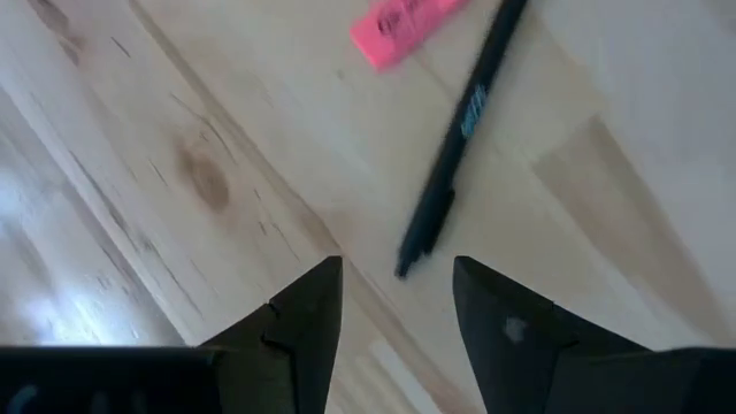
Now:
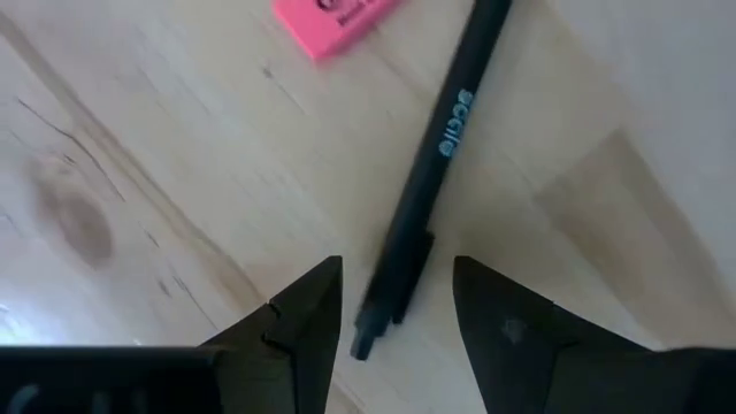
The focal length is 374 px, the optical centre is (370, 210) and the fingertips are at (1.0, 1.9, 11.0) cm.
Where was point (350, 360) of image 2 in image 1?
[392, 280]
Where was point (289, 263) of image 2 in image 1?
[351, 212]
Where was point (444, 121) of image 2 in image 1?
[465, 107]
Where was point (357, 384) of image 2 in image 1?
[397, 300]
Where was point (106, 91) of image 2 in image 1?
[230, 88]
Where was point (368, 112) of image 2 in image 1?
[412, 105]
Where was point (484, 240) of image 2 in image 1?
[493, 199]
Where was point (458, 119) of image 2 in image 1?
[474, 104]
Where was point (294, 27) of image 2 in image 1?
[363, 46]
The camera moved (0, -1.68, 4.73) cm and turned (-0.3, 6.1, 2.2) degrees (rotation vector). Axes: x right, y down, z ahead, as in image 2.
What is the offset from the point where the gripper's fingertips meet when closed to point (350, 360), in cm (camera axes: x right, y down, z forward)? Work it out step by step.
In image 1: (392, 280)
Lens distortion: small
Without the rotation = (392, 280) rotated by (0.3, -6.1, -2.2) degrees = (355, 278)
Disparity in y = 278 - 360 = -82 px
Pixels from centre = 278 - 210 = 68 px
Depth = (focal length * move down - pixels from centre * move ahead) / disparity = (374 * (-1.68) - 68 * 4.73) / (-82) = (-628.32 - 321.64) / (-82) = -949.96 / (-82) = 11.6 cm
Right of the camera = (x - centre x) * depth / focal length = (350 - 370) * 11.6 / 374 = -0.6 cm
Down from the camera = (y - centre y) * depth / focal length = (360 - 210) * 11.6 / 374 = 4.7 cm
From the fingertips = (right, down, depth) - fingertips = (-0.6, 4.7, 11.6) - (1.0, 1.9, 11.0) = (-1.6, 2.8, 0.6) cm
Between the fingers? no
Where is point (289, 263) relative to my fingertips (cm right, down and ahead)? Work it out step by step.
In image 1: (351, 212)
Lens distortion: small
Without the rotation = (351, 212) rotated by (0.3, -6.1, -2.2) degrees = (311, 212)
Disparity in y = 212 - 263 = -51 px
Pixels from centre = 212 - 210 = 2 px
Depth = (focal length * move down - pixels from centre * move ahead) / disparity = (374 * (-1.68) - 2 * 4.73) / (-51) = (-628.32 - 9.46) / (-51) = -637.78 / (-51) = 12.5 cm
Right of the camera = (x - centre x) * depth / focal length = (289 - 370) * 12.5 / 374 = -2.7 cm
Down from the camera = (y - centre y) * depth / focal length = (263 - 210) * 12.5 / 374 = 1.8 cm
From the fingertips = (right, down, depth) - fingertips = (-2.7, 1.8, 12.5) - (1.0, 1.9, 11.0) = (-3.7, -0.1, 1.5) cm
Between the fingers? maybe
